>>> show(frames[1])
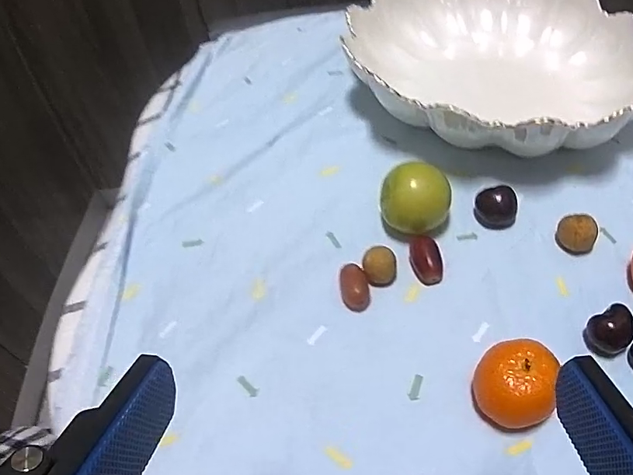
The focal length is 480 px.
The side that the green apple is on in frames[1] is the right.
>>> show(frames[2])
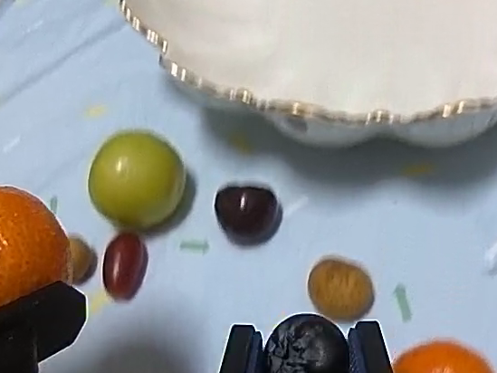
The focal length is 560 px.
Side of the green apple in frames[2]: left.
